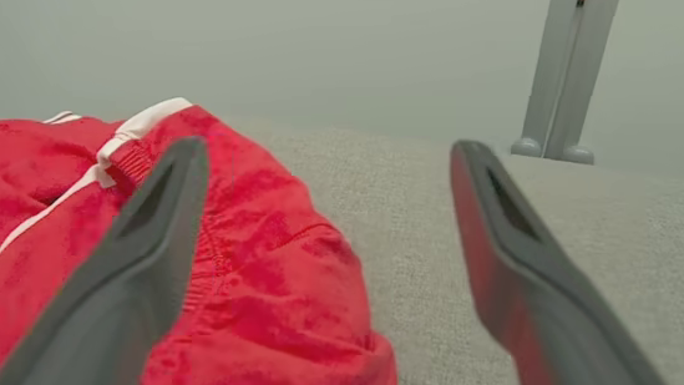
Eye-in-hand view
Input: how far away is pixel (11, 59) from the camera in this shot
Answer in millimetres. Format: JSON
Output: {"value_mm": 863}
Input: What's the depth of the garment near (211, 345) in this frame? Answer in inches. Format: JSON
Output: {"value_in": 9}
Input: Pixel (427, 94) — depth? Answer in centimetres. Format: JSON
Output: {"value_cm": 82}
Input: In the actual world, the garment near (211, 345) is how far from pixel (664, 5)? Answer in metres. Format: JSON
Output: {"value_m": 0.72}
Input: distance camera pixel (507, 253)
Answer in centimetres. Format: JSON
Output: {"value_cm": 8}
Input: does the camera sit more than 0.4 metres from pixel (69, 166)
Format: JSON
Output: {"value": false}
